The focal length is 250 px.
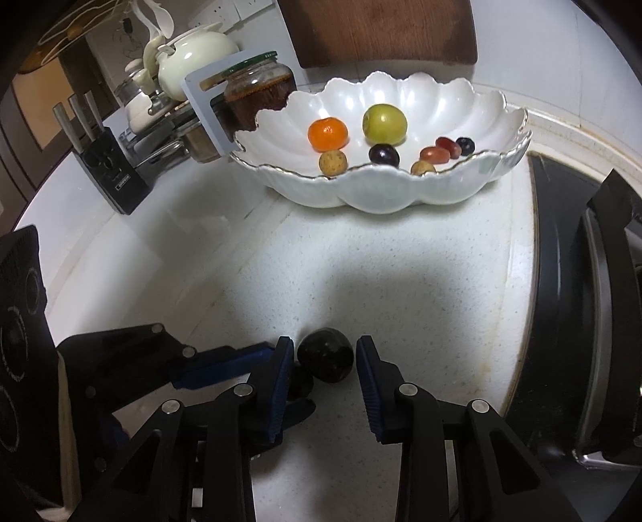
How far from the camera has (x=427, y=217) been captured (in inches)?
6.90

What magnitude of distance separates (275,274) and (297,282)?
21 mm

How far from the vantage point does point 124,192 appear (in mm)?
387

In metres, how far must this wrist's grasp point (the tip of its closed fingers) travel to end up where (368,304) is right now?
0.037

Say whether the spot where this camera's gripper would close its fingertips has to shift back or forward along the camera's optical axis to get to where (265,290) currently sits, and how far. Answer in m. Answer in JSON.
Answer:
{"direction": "forward", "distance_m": 0.048}

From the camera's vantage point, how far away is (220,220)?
25.3 cm

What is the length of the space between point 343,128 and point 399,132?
0.064 meters

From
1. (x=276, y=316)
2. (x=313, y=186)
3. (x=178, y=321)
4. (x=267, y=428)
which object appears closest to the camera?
(x=267, y=428)

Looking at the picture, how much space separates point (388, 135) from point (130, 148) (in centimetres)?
61.1

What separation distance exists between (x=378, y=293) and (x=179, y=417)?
0.415 ft

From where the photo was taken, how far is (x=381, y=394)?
3.04 inches

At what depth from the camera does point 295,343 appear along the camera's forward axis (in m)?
0.147

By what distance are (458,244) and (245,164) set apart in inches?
6.51

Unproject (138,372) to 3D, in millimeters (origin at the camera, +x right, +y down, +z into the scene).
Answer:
(-92, 48, 89)

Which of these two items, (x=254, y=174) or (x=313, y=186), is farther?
(x=254, y=174)

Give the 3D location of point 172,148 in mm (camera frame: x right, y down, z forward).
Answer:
(-336, -281, 418)

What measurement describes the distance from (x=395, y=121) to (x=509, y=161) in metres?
0.126

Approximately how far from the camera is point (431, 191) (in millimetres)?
126

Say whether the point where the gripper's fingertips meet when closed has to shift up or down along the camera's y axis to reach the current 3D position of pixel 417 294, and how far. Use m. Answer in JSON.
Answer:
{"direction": "up", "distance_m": 0.025}

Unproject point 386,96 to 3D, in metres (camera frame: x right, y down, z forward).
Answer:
(0.085, -0.246, 0.267)

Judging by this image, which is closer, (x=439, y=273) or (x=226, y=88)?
(x=439, y=273)

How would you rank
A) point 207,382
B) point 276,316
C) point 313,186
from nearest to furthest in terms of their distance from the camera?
1. point 207,382
2. point 313,186
3. point 276,316

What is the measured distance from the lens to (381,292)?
0.496ft

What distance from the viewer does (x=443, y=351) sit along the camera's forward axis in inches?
4.69

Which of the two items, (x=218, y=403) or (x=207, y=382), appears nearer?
(x=218, y=403)

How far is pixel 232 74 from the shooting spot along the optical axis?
228mm

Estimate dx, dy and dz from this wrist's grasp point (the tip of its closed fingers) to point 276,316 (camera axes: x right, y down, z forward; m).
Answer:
(-0.033, -0.009, 0.032)
